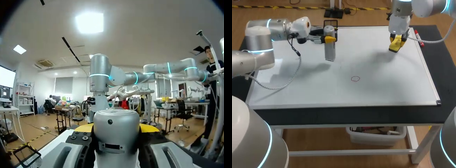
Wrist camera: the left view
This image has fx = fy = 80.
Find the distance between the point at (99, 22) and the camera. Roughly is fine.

144cm

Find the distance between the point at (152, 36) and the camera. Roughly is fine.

189cm

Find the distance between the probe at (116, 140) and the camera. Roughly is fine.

6cm

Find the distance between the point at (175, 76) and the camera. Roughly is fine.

396cm

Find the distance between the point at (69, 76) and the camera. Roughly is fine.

481cm

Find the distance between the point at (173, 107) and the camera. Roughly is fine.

164cm

